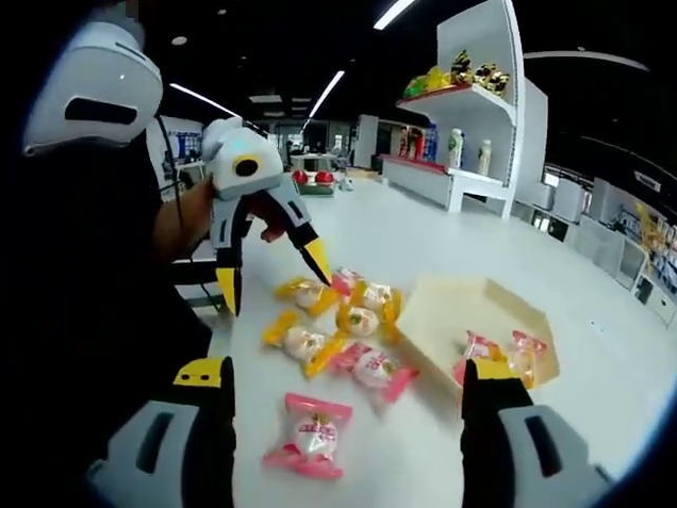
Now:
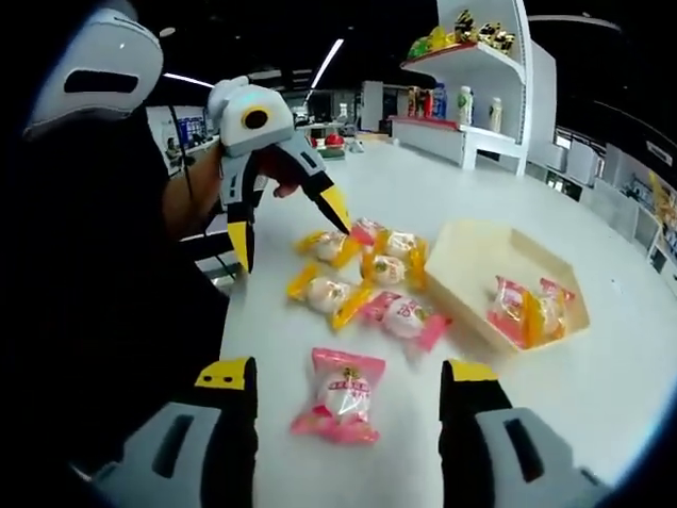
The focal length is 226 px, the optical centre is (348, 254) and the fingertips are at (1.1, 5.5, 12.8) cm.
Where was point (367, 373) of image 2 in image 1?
[334, 418]
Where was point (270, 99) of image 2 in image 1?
[262, 147]
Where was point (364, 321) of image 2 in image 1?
[335, 371]
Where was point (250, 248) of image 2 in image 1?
[238, 294]
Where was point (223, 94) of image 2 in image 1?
[217, 134]
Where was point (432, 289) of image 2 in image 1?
[402, 343]
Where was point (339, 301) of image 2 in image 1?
[313, 350]
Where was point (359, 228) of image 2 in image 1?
[338, 278]
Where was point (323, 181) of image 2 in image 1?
[308, 233]
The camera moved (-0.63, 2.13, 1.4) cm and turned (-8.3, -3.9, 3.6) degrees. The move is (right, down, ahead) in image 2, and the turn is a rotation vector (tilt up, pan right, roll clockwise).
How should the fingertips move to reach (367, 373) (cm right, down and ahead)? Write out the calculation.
Same point in image 1: (334, 418)
Lens distortion: too large to triangulate
Depth ~ 13.3 cm
Right of the camera ~ 1.2 cm
Down from the camera ~ 7.8 cm
From the fingertips = (right, down, depth) - fingertips = (1.2, 7.8, 13.3) - (1.1, 5.5, 12.8) = (0.1, 2.3, 0.5) cm
Would closing now pinch that exact spot? no
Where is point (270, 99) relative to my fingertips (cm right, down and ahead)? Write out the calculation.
Same point in image 1: (262, 147)
Lens distortion: too large to triangulate
Depth ~ 17.0 cm
Right of the camera ~ -7.4 cm
Down from the camera ~ -14.9 cm
From the fingertips = (right, down, depth) - fingertips = (-7.4, -14.9, 17.0) - (1.1, 5.5, 12.8) = (-8.5, -20.4, 4.2) cm
Would closing now pinch that exact spot? no
